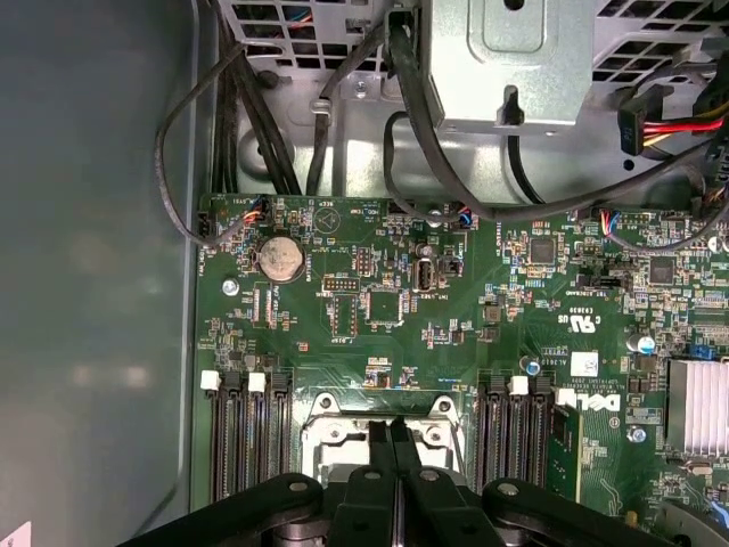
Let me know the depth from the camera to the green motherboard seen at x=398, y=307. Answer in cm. 21.2 centimeters
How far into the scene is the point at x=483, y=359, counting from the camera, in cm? 21.3 centimeters
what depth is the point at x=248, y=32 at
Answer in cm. 18.6 centimeters
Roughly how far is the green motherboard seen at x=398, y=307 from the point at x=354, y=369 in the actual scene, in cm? 3.6 centimeters
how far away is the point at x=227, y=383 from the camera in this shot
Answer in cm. 19.3 centimeters
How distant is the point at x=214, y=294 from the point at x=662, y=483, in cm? 23.2 centimeters
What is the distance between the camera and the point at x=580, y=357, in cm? 21.3 centimeters
